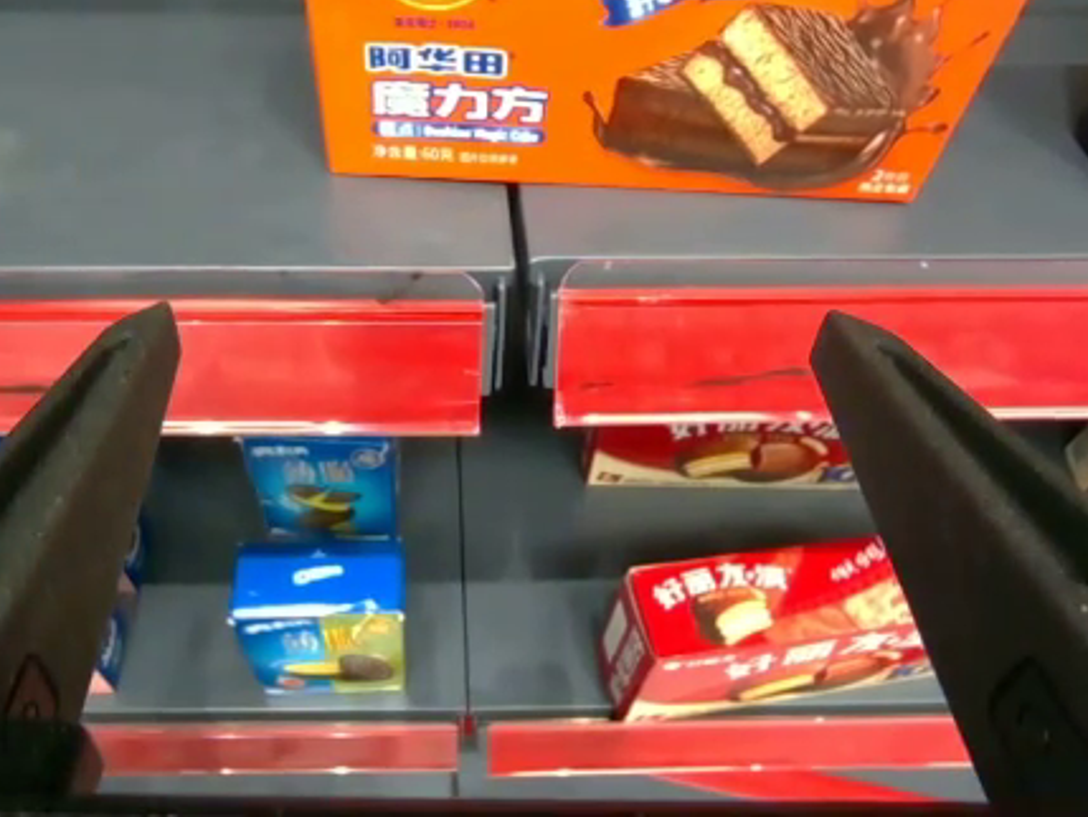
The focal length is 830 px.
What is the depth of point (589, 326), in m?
0.224
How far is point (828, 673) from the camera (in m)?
0.496
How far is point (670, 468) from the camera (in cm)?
59.4
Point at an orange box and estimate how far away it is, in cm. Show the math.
Position in the image: (653, 44)
Edges: (313, 53), (997, 53)
Size in pixels = 997 - 313 = 684 px
True size ≈ 17.1 cm
Depth = focal length * true size / size in pixels = 830 * 17.1 / 684 = 20.8 cm
